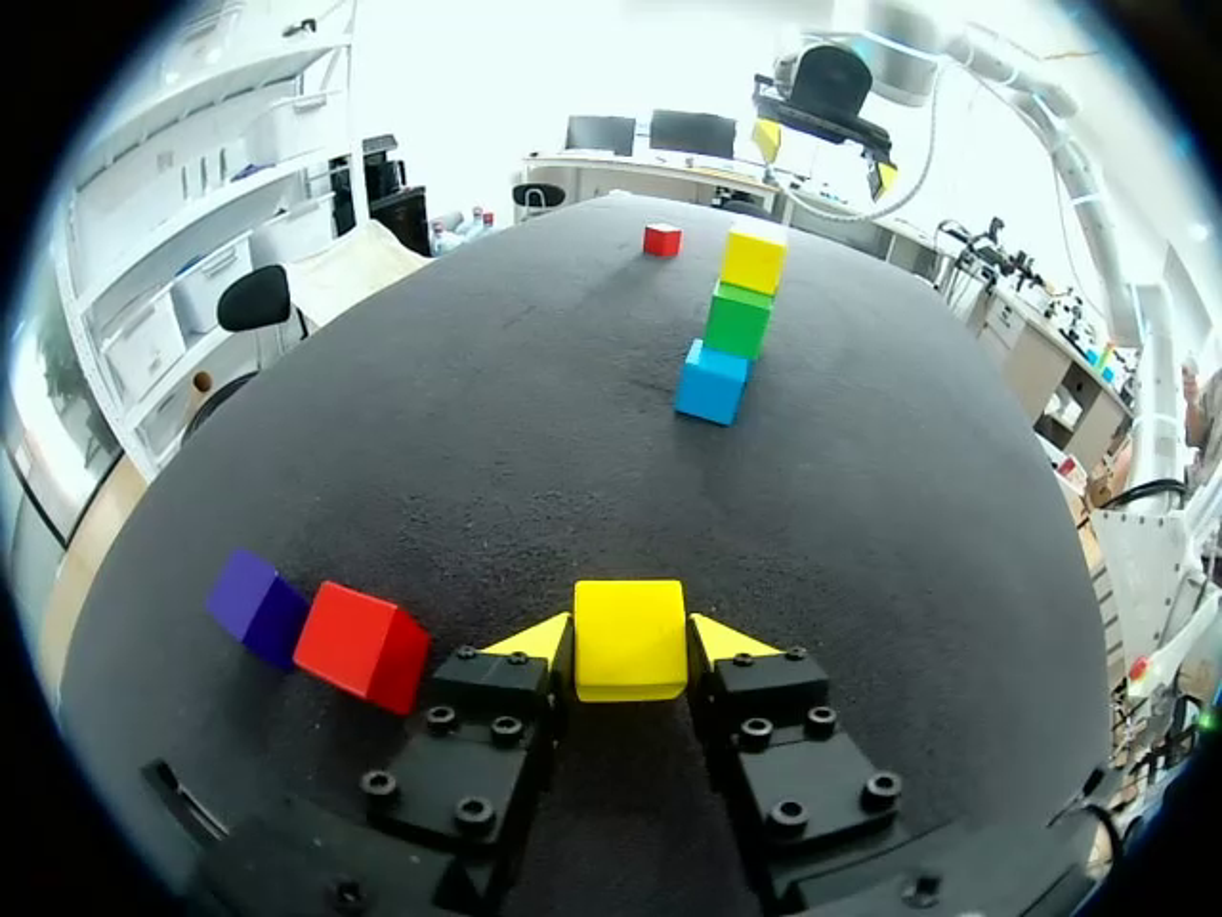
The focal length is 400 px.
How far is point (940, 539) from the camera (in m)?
0.16
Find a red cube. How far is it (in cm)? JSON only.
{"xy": [363, 644], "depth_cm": 8.7}
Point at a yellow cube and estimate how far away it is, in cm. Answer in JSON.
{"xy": [753, 266], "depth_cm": 18.3}
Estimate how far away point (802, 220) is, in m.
2.29
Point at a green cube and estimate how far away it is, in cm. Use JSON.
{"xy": [739, 314], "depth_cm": 18.3}
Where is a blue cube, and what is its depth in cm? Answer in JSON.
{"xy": [715, 377], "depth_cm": 18.9}
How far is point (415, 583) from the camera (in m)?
0.13
